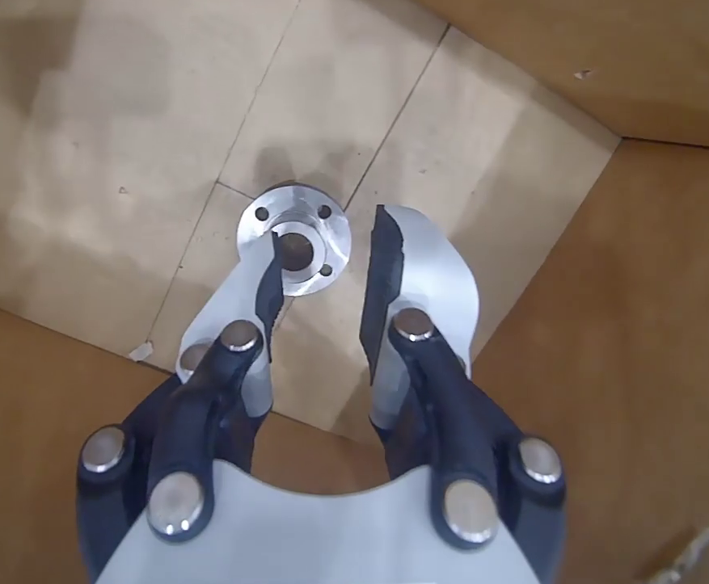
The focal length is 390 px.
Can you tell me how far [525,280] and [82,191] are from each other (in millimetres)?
231

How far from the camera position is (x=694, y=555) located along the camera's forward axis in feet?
0.40

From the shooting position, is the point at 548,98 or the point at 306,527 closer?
the point at 306,527

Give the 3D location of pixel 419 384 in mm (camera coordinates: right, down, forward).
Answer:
(12, 18, 79)

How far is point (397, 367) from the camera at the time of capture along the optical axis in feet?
0.28

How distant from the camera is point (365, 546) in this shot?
0.06m

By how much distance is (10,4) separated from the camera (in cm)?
13.1

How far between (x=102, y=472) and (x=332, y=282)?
5.66 inches

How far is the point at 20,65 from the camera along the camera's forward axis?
142 millimetres

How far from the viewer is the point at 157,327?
0.20 meters

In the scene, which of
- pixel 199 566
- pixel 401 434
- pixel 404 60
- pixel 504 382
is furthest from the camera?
pixel 504 382

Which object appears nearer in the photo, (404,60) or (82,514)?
(82,514)

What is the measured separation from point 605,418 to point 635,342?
3.4cm

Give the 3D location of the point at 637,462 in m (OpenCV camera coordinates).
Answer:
(0.105, 0.064, 0.151)

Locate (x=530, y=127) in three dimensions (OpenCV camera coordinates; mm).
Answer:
(86, -81, 183)

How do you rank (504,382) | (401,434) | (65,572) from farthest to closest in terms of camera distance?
1. (504,382)
2. (65,572)
3. (401,434)

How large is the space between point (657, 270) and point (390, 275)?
0.14 metres

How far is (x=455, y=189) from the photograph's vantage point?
0.19m

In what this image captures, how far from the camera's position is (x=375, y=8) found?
15.2cm

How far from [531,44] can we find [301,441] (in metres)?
0.22

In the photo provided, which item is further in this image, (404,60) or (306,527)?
(404,60)

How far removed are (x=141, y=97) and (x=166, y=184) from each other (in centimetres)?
4.0

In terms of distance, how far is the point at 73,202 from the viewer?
0.556 feet
